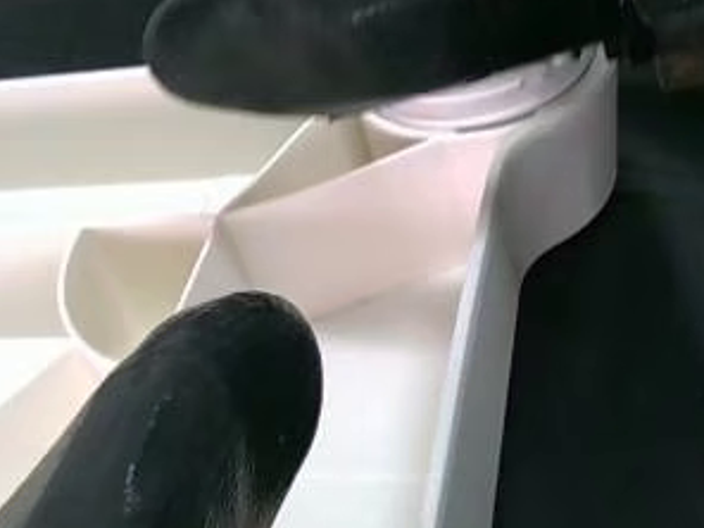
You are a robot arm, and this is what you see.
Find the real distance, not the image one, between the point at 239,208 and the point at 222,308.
0.107 m.
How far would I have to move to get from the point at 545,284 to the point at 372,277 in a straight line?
0.042 m.
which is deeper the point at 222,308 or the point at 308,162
The point at 308,162.
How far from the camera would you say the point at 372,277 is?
0.217 m.
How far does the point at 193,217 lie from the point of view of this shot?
0.203 m.
